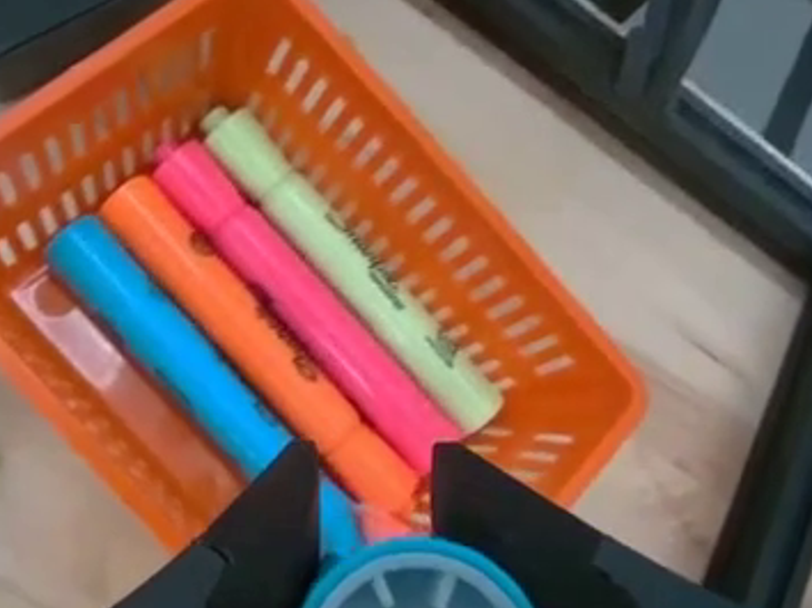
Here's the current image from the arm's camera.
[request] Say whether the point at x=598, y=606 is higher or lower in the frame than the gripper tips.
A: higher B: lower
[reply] B
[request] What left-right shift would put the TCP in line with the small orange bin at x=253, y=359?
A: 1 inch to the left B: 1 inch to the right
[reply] A
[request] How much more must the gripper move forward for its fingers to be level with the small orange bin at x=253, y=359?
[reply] 4 inches
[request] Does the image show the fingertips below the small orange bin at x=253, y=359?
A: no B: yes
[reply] B
